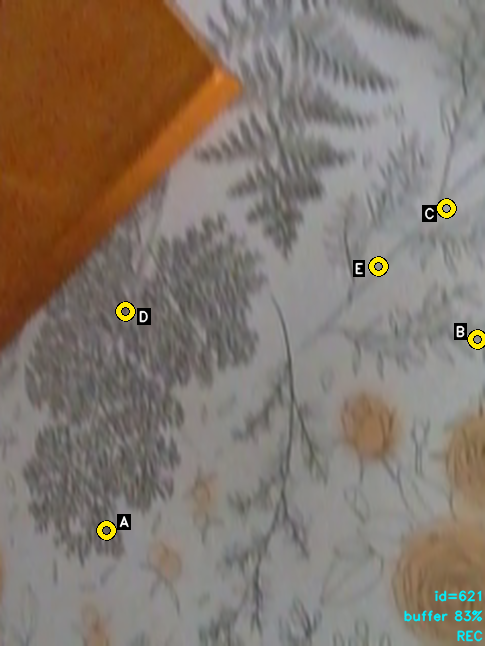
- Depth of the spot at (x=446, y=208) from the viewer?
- Roughly 24.6 centimetres
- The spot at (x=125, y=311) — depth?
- Roughly 30.5 centimetres
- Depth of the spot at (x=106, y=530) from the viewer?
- Roughly 30.3 centimetres
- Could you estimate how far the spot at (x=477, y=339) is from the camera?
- Roughly 23.9 centimetres
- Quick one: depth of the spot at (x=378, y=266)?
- Roughly 25.6 centimetres
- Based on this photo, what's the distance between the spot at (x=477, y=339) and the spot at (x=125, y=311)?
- Roughly 13.3 centimetres
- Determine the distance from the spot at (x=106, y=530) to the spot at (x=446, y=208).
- Roughly 17.3 centimetres
